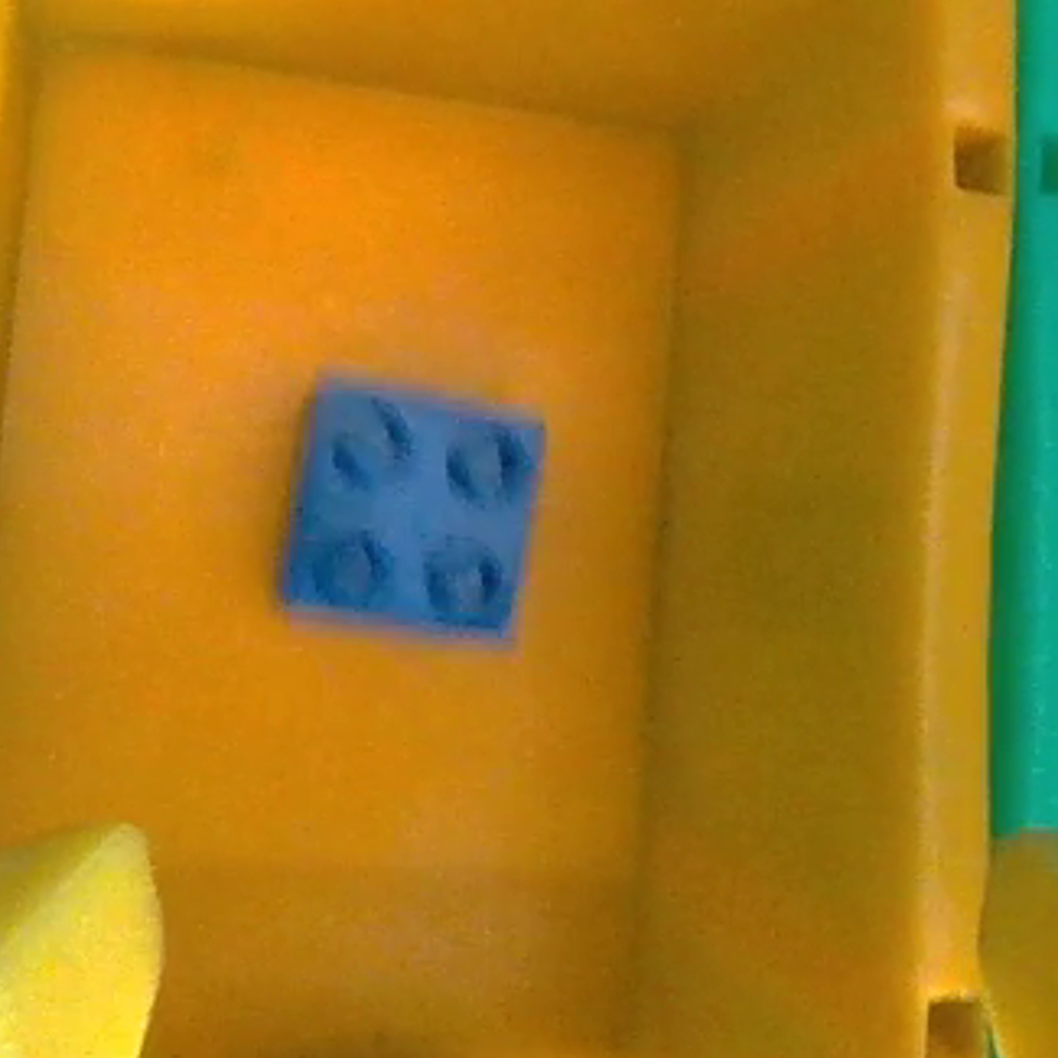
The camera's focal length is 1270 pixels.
1. right or left: where does the yellow plastic bin @ (812, 467) have to go to get to the blue studded plastic brick @ (415, 502)?
Left.
2. At a 20 millimeters opening, is the blue studded plastic brick @ (415, 502) narrow enough for the gripper fingers?
No.
